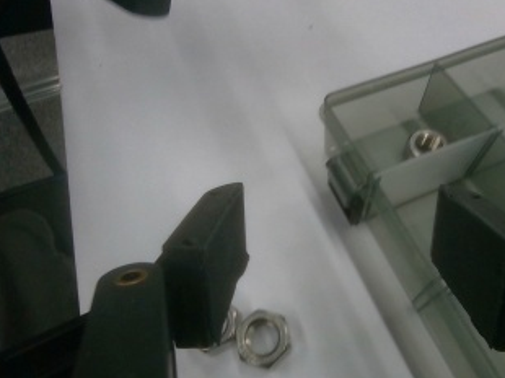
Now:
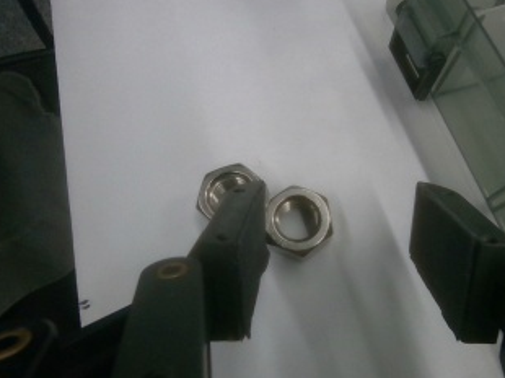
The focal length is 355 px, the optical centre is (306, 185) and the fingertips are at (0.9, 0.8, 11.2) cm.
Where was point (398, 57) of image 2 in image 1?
[334, 193]
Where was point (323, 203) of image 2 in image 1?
[281, 321]
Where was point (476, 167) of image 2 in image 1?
[400, 277]
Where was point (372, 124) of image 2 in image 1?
[319, 247]
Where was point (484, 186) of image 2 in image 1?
[409, 291]
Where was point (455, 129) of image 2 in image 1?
[382, 247]
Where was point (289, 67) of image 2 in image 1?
[253, 206]
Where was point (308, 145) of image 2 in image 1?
[270, 272]
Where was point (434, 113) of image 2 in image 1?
[366, 232]
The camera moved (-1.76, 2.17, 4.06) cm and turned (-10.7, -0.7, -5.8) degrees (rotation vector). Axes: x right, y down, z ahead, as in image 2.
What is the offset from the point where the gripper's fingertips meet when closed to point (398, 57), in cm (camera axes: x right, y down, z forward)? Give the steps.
In image 1: (334, 193)
Lens distortion: small
With the camera's turn undone = (334, 193) rotated by (10.7, 0.7, 5.8) degrees = (341, 129)
Shift in y = 129 - 57 = 72 px
Pixels from centre = 129 - 185 = -56 px
Depth = (focal length · move down - pixels from centre · move ahead) / shift = (355 · 2.17 - (-56) · 4.06) / 72 = (770.35 - (-227.36)) / 72 = 997.71 / 72 = 13.9 cm
Right of the camera = (x - centre x) · depth / focal length = (398 - 306) · 13.9 / 355 = 3.6 cm
Down from the camera = (y - centre y) · depth / focal length = (57 - 185) · 13.9 / 355 = -5.0 cm
Offset = (right, down, depth) - fingertips = (3.6, -5.0, 13.9) - (0.9, 0.8, 11.2) = (2.7, -5.8, 2.7) cm
Would the fingertips close on that exact spot? no
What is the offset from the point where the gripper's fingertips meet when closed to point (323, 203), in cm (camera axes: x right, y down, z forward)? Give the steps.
In image 1: (281, 321)
Lens distortion: small
With the camera's turn undone = (281, 321) rotated by (10.7, 0.7, 5.8) degrees = (277, 247)
Shift in x = 277 - 323 = -46 px
Pixels from centre = 277 - 306 = -29 px
Depth = (focal length · move right - pixels from centre · move ahead) / shift = (355 · (-1.76) - (-29) · 4.06) / (-46) = (-624.8 - (-117.74)) / (-46) = -507.06 / (-46) = 11.0 cm
Right of the camera = (x - centre x) · depth / focal length = (323 - 306) · 11.0 / 355 = 0.5 cm
Down from the camera = (y - centre y) · depth / focal length = (203 - 185) · 11.0 / 355 = 0.6 cm
Offset = (right, down, depth) - fingertips = (0.5, 0.6, 11.0) - (0.9, 0.8, 11.2) = (-0.4, -0.2, -0.2) cm
Would the fingertips close on that exact spot? yes
